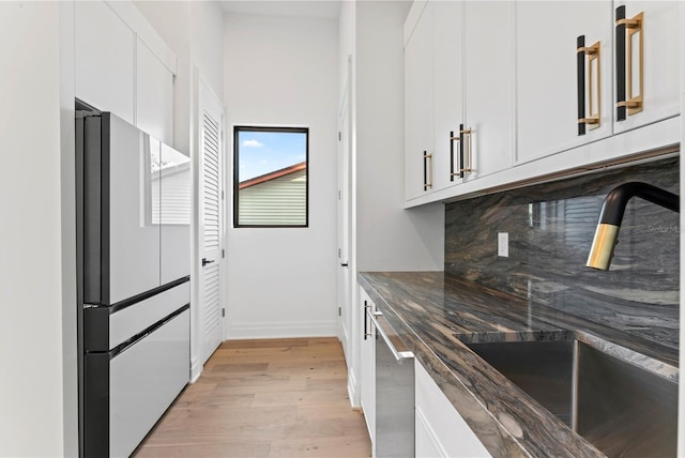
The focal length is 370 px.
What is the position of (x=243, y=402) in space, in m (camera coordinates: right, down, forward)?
(-0.64, 1.12, 2.40)

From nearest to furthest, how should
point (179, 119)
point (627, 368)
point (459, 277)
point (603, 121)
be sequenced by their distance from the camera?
1. point (603, 121)
2. point (627, 368)
3. point (459, 277)
4. point (179, 119)

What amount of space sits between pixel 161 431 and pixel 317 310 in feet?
6.31

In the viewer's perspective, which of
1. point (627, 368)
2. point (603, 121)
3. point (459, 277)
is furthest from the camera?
point (459, 277)

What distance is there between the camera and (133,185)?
1804 millimetres

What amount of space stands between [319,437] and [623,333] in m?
1.61

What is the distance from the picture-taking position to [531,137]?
92 cm

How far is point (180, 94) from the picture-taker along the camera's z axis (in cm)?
271

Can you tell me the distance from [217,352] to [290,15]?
3.30 meters

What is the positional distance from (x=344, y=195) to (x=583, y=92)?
99.7 inches

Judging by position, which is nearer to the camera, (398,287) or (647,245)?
(647,245)

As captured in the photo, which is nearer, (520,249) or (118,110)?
(520,249)

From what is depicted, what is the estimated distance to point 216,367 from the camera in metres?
3.00

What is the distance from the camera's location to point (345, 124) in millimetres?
3184

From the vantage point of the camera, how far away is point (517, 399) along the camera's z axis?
0.58 meters

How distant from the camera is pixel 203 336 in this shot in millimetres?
3023

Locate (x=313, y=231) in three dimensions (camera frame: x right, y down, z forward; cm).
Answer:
(-30, 3, 382)

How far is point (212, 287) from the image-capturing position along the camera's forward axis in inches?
129

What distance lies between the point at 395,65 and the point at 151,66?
1.53 m

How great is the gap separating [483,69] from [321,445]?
1.88 m

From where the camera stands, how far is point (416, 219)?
2.20m

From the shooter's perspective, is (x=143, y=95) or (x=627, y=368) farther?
(x=143, y=95)

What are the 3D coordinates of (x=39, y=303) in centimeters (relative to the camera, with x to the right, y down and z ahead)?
(-117, 29, 144)
